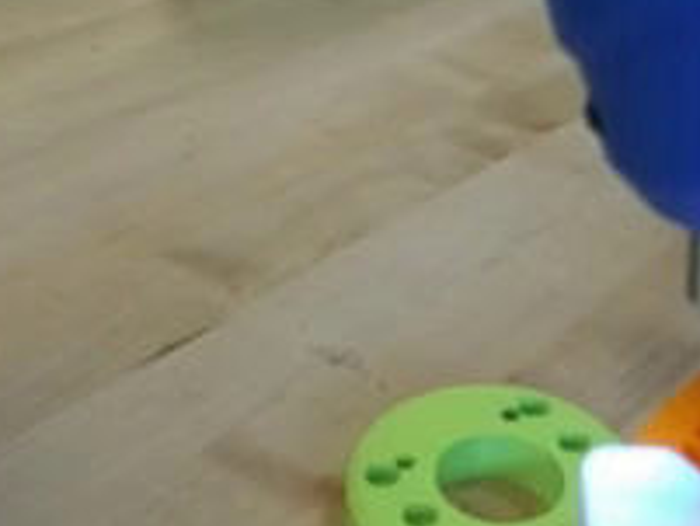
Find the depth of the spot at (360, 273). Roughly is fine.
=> Roughly 0.48 m.
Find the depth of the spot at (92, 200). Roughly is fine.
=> Roughly 0.51 m.
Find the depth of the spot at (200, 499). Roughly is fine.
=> Roughly 0.38 m.
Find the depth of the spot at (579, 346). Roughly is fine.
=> Roughly 0.44 m.
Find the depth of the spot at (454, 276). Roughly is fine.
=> Roughly 0.48 m.
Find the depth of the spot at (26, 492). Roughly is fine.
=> Roughly 0.38 m.
